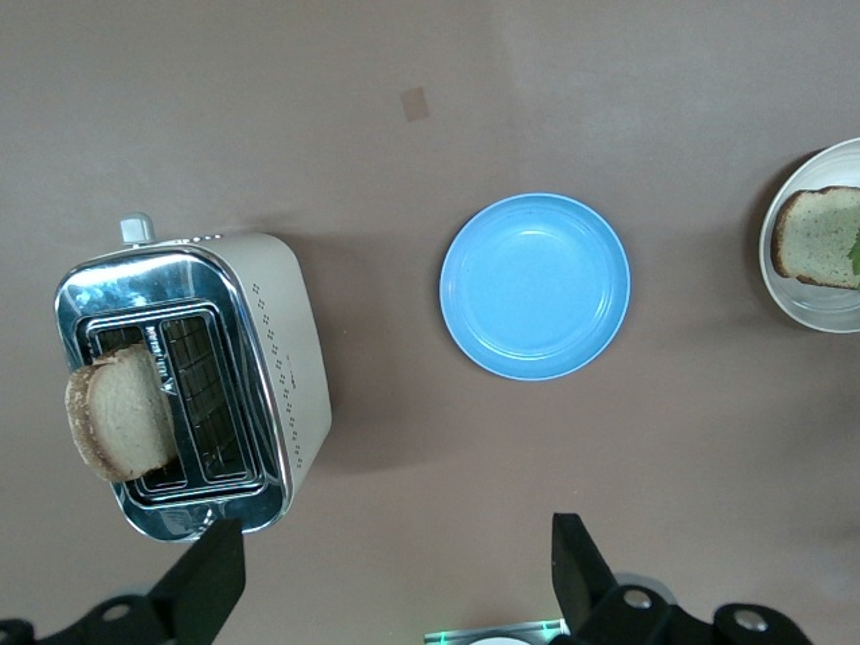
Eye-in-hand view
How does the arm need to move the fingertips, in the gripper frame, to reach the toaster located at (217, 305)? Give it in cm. left by 15.4, then up by 5.9, then forward by 23.4
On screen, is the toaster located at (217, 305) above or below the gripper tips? above
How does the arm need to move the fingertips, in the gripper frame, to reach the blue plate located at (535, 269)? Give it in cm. right by 11.7, then up by 9.0, then forward by 40.1
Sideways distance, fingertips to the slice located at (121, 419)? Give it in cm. left by 22.7
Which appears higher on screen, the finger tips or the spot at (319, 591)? the finger tips
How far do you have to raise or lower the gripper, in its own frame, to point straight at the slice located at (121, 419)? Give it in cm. down by 2.7
